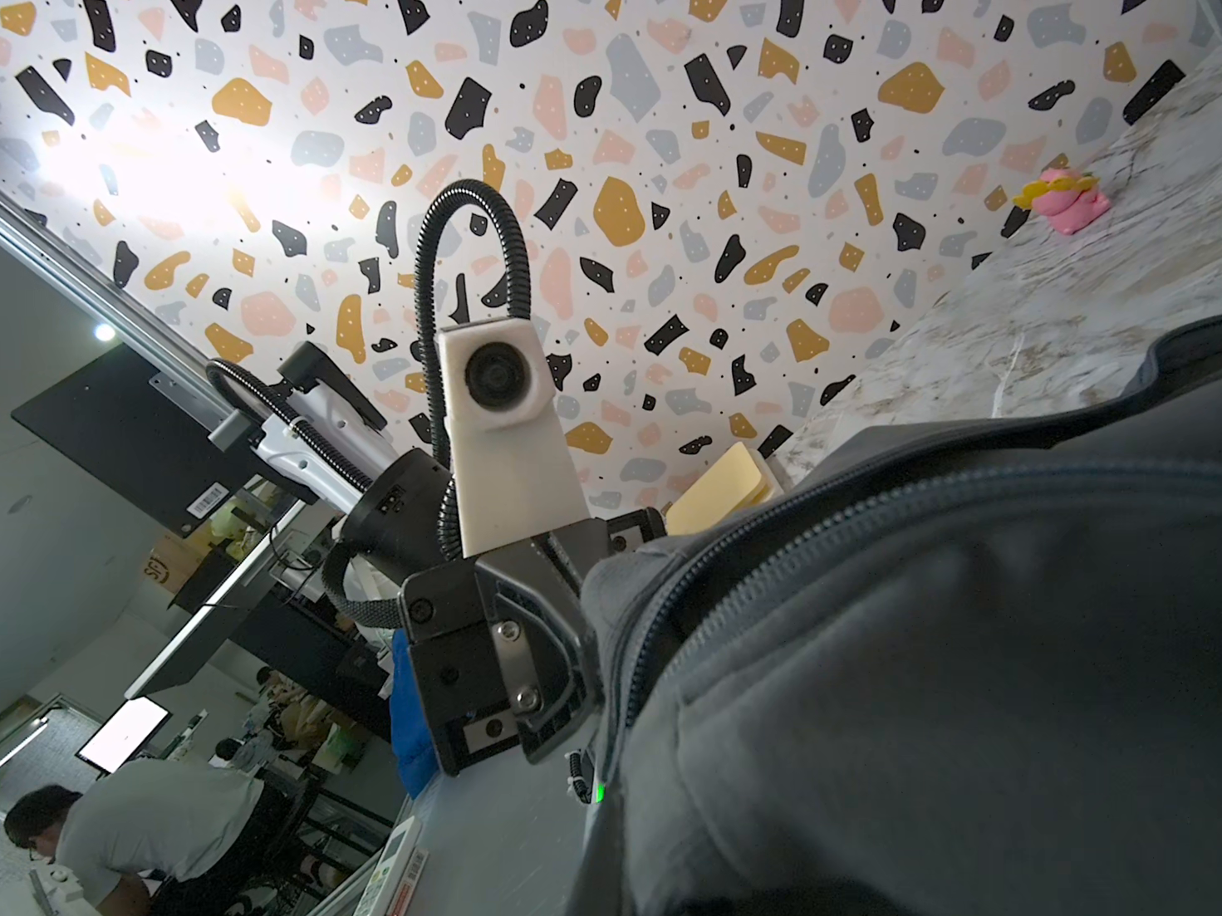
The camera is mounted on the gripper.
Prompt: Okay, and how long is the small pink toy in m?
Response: 0.058 metres

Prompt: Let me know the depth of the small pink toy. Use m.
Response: 0.457 metres

